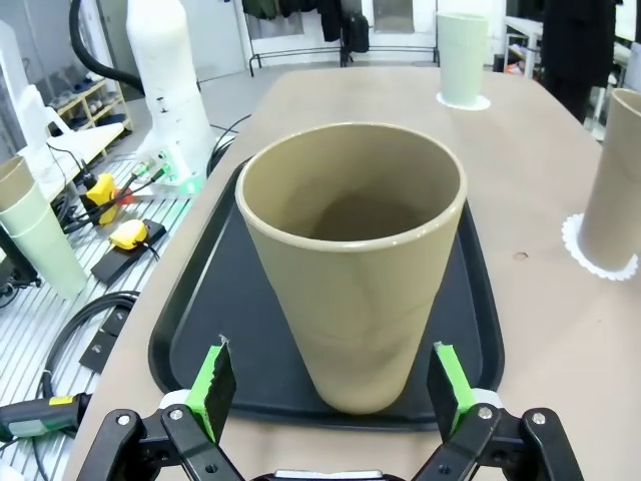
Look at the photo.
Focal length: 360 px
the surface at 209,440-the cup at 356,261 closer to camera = surface at 209,440
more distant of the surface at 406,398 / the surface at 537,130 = surface at 537,130
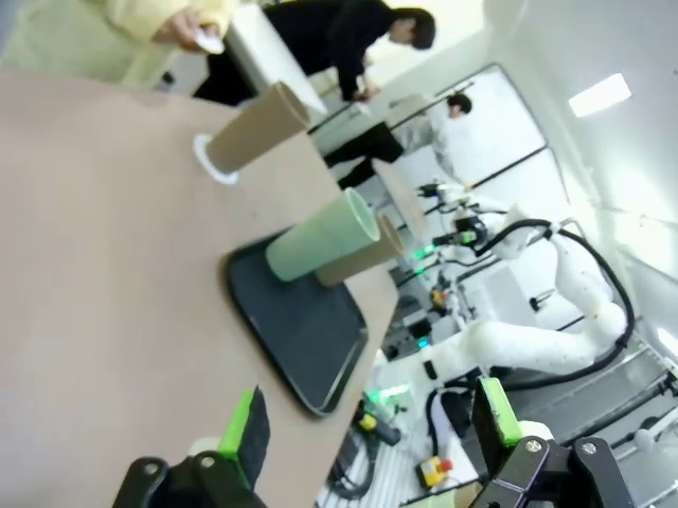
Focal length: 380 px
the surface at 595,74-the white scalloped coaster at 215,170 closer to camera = white scalloped coaster at 215,170
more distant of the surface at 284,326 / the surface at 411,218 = surface at 411,218
